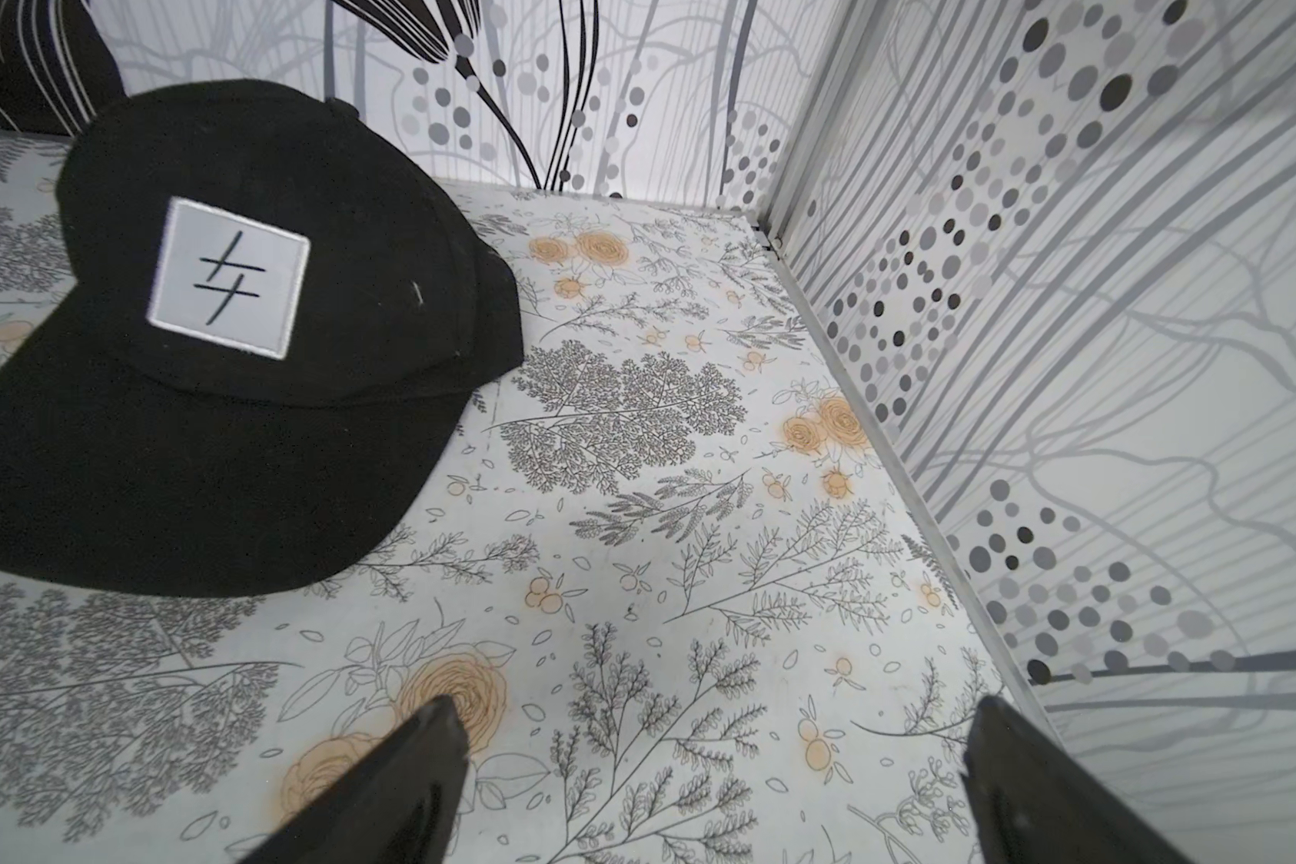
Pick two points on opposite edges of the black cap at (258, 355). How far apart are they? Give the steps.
Actual size ≈ 21.1 cm
Opposite edges: (174, 594), (346, 112)
Size in the image = √((346 - 174)² + (594 - 112)²) = 512 px
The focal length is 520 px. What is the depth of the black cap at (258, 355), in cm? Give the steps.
Distance from the camera = focal length × actual size / size in the image = 520 × 21.1 / 512 = 21.4 cm
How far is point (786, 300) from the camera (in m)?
0.442
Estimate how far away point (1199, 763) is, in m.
0.271
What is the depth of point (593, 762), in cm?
21.1
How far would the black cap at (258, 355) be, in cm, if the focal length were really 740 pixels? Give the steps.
Distance from the camera = focal length × actual size / size in the image = 740 × 21.1 / 512 = 30.5 cm
